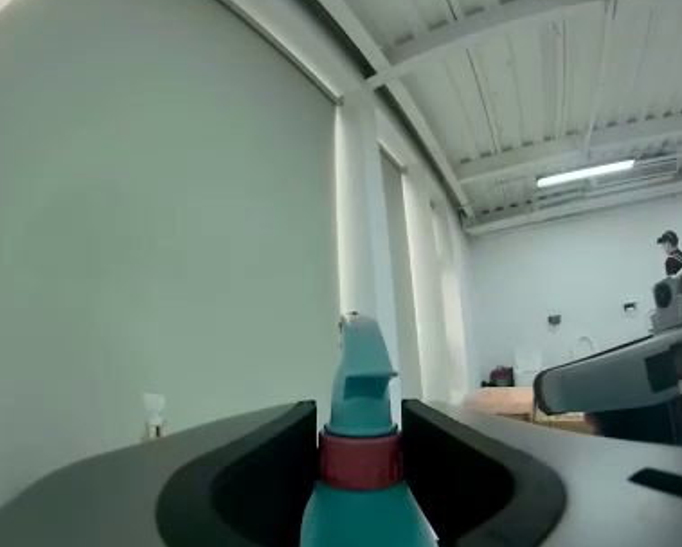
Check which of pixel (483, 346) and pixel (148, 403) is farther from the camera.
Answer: pixel (483, 346)
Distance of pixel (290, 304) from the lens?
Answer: 105cm
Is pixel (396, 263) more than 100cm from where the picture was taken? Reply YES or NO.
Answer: YES
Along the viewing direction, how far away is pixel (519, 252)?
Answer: 348cm
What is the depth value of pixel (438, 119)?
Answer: 217cm
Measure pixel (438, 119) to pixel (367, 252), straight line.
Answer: 173cm
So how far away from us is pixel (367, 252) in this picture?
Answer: 131cm
